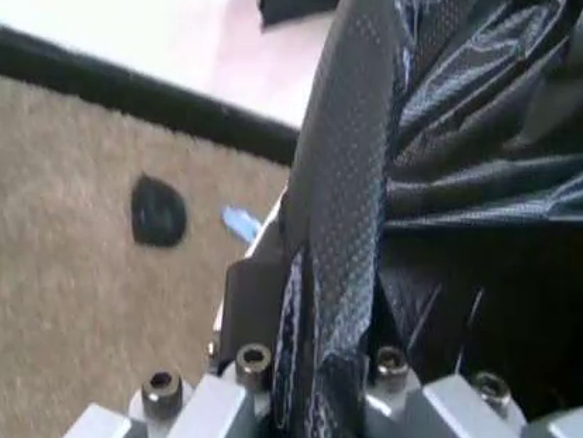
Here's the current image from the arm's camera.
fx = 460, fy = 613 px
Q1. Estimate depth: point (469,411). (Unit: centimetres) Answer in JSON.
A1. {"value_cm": 7.6}

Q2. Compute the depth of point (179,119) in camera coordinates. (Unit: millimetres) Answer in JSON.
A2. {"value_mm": 509}

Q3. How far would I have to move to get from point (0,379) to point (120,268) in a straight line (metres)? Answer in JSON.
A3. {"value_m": 0.129}

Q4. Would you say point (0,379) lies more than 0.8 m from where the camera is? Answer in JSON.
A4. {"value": false}

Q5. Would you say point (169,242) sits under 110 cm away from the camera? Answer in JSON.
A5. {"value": true}

